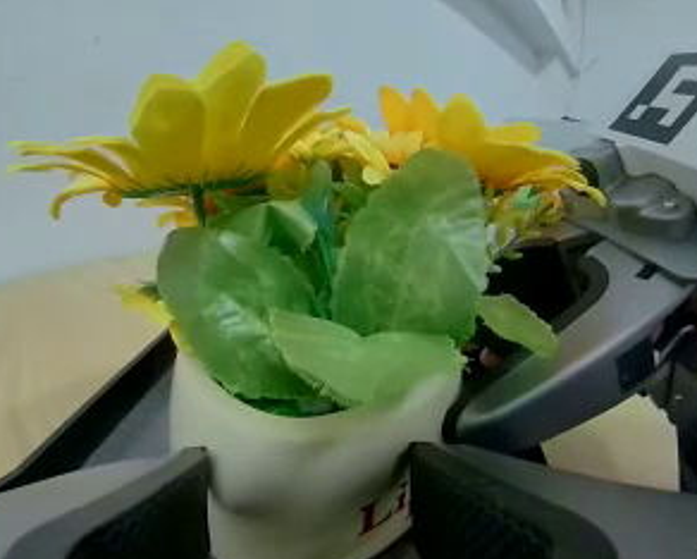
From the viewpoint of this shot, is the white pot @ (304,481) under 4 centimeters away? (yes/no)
no
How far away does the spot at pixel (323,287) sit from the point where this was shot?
9.5 centimeters
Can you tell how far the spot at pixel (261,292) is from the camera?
8.9 centimeters
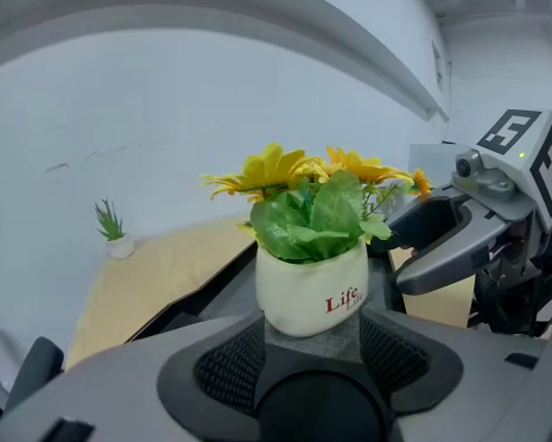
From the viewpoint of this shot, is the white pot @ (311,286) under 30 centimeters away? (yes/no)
yes
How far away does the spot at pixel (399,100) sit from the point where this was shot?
99.4 centimeters
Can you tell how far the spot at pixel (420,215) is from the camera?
15.0 centimeters
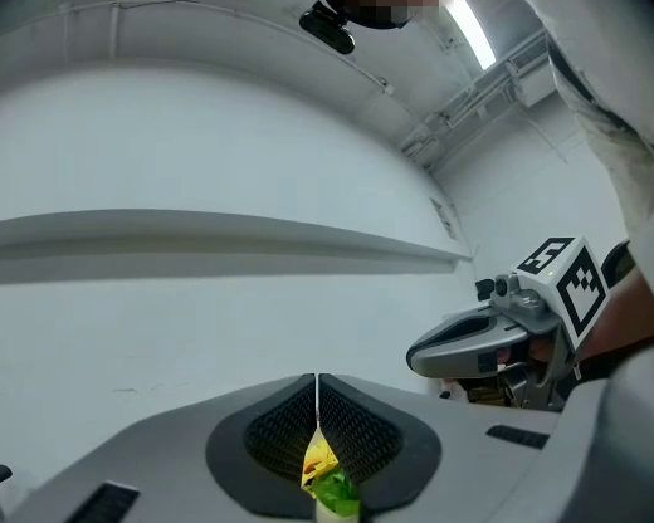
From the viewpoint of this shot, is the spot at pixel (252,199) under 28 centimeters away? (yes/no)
no
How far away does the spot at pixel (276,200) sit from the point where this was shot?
71.3 centimeters
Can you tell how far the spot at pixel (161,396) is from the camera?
35.3 centimeters
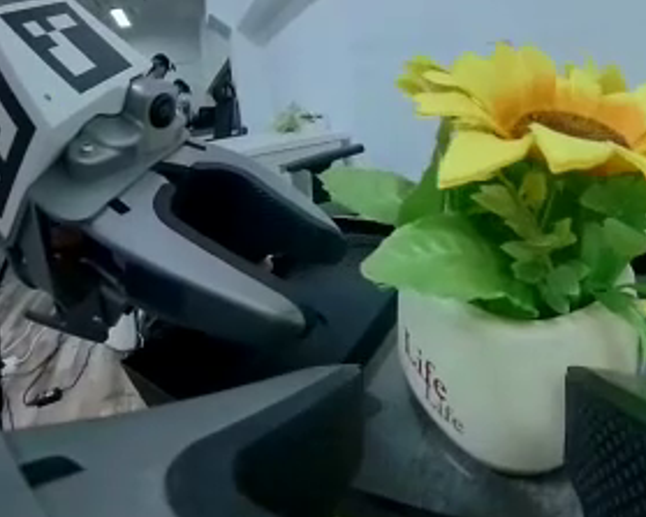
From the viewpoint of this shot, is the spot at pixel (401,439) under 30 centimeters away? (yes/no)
yes
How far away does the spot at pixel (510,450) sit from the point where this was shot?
11.8 centimeters
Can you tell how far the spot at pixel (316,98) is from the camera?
158.5 centimeters
